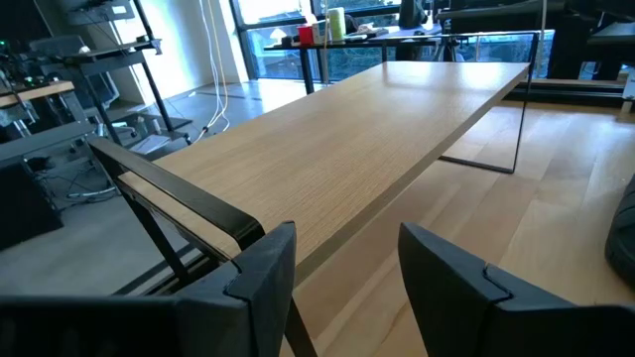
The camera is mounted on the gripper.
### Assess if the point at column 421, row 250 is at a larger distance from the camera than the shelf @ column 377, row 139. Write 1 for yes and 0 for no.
0

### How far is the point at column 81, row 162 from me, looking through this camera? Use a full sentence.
The camera is separated from the point at column 81, row 162 by 2673 mm.

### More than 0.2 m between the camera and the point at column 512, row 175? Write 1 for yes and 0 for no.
1

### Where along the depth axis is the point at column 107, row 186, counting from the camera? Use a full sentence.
In camera coordinates, the point at column 107, row 186 has a depth of 2652 mm.

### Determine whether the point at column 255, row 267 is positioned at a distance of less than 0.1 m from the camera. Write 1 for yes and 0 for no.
1

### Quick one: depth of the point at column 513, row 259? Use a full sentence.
The point at column 513, row 259 lies at roughly 307 mm from the camera.

